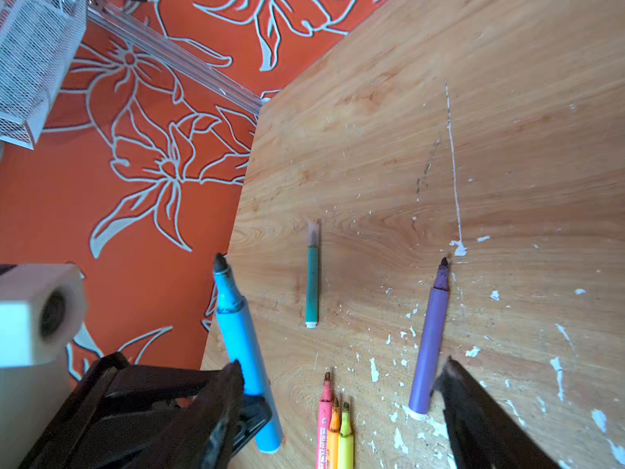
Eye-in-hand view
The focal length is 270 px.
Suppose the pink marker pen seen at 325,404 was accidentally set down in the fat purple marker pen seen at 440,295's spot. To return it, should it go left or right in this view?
left
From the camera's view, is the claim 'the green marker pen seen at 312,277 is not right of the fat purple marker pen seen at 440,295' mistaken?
no
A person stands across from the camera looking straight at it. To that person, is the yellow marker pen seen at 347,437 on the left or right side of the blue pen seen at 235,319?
left
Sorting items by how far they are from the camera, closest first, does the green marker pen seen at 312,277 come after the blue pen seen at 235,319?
yes
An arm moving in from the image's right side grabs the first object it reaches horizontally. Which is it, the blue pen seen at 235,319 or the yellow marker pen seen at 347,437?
the yellow marker pen
